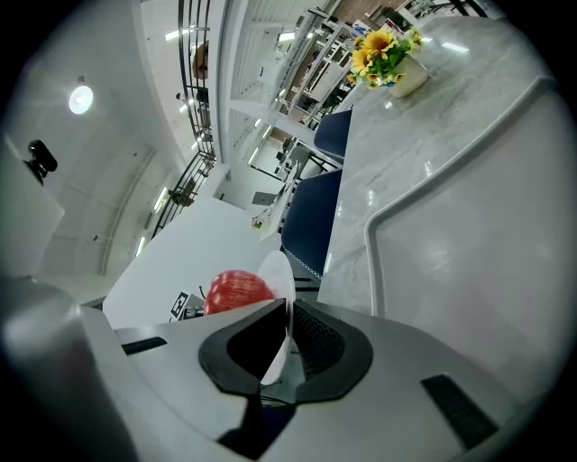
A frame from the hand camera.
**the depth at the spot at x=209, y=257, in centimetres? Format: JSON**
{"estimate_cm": 207.4}

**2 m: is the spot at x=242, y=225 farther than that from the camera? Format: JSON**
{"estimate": true}

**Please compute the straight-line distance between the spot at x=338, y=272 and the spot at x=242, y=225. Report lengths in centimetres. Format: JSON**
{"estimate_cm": 240.5}

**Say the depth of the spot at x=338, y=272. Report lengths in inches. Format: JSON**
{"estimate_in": 10.4}

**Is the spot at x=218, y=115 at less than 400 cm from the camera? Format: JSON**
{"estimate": true}

